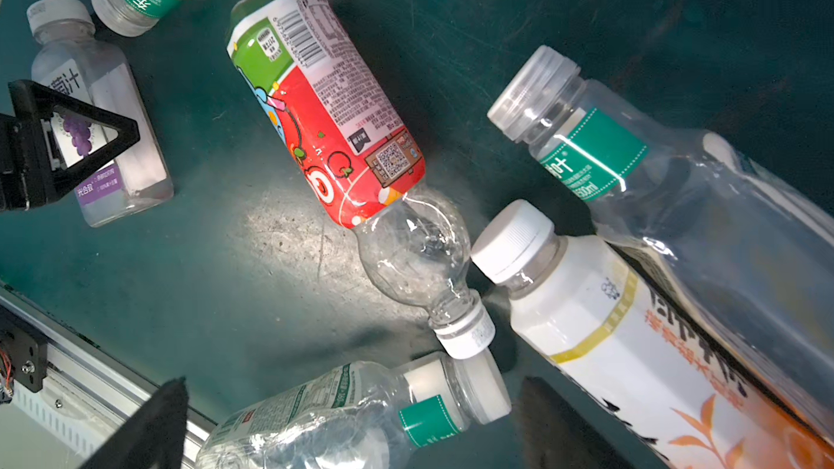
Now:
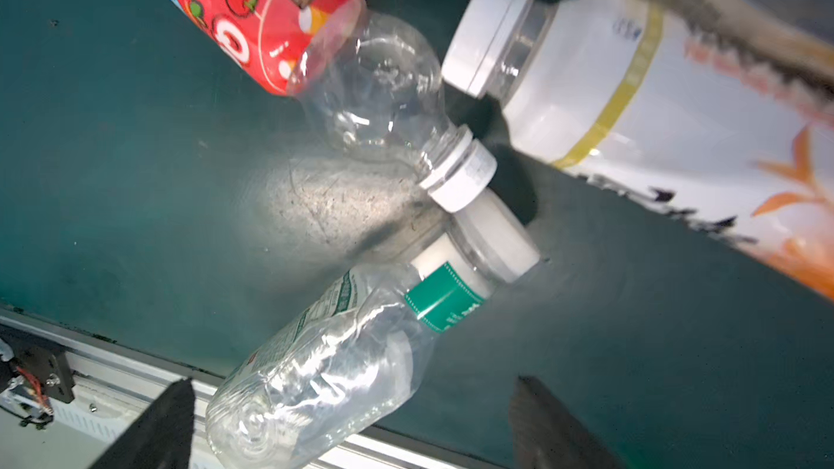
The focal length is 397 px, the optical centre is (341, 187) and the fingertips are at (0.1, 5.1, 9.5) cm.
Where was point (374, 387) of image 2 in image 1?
out of view
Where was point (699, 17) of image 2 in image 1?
[658, 285]
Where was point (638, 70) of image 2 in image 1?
[612, 322]
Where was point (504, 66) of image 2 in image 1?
[522, 274]
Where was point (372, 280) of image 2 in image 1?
[369, 382]
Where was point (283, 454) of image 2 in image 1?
out of view
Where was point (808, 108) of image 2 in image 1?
[718, 382]
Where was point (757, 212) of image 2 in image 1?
[672, 442]
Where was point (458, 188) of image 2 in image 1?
[464, 345]
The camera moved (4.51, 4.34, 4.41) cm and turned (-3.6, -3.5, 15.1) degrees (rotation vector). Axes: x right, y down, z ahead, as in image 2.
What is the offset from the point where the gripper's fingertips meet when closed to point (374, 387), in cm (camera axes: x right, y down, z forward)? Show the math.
Same point in image 1: out of view, so can't triangulate
Depth ≈ 19.3 cm
Right of the camera ≈ 1.6 cm
Down from the camera ≈ 9.1 cm
From the fingertips = (right, down, depth) − fingertips = (1.6, 9.1, 19.3) − (0.1, 5.1, 9.5) = (1.5, 4.0, 9.8) cm
Between the fingers? no
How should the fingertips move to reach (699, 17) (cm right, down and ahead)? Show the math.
Same point in image 1: (658, 285)
Lens distortion: small, but non-square pixels can throw off triangulation
Depth ≈ 12.6 cm
Right of the camera ≈ 11.4 cm
Down from the camera ≈ -5.0 cm
From the fingertips = (right, down, depth) − fingertips = (11.4, -5.0, 12.6) − (0.1, 5.1, 9.5) = (11.3, -10.1, 3.1) cm
Between the fingers? no
